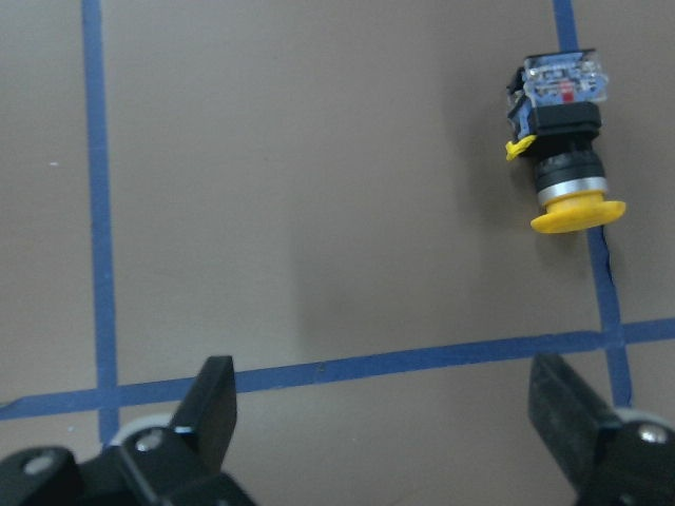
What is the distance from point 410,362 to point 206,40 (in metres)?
0.190

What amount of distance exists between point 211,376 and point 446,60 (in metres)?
0.196

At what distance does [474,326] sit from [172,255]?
149mm

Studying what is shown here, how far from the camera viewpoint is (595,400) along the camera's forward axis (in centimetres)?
11.8

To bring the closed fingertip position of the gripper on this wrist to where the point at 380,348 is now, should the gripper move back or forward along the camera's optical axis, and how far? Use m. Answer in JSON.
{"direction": "forward", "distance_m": 0.075}

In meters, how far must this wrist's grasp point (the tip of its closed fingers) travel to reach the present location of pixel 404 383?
0.079

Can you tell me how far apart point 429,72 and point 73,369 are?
0.226 m

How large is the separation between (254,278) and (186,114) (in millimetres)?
90

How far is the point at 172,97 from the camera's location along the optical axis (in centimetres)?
24.7

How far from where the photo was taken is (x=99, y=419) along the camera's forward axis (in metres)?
0.231

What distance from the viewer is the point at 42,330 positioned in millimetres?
235

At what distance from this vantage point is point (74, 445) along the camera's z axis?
0.229 meters

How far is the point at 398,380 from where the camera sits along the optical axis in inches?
9.17

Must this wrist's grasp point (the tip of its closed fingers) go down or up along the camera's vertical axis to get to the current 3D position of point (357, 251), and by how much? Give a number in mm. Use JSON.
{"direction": "up", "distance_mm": 39}

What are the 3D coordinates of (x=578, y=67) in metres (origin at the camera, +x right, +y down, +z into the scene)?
(0.104, -0.082, 0.221)

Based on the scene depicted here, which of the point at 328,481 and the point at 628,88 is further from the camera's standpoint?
the point at 628,88

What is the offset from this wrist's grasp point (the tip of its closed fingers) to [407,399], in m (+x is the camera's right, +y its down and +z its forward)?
(0.018, 0.031, 0.073)

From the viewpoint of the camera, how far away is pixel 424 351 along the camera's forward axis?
9.22 inches

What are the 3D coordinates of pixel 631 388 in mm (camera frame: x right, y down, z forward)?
(135, 65, 232)

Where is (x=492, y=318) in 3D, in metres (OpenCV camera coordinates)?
(0.070, 0.032, 0.236)

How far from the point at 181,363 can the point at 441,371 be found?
123 mm

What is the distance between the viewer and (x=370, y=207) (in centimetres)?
24.2

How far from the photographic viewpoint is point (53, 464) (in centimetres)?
9.5
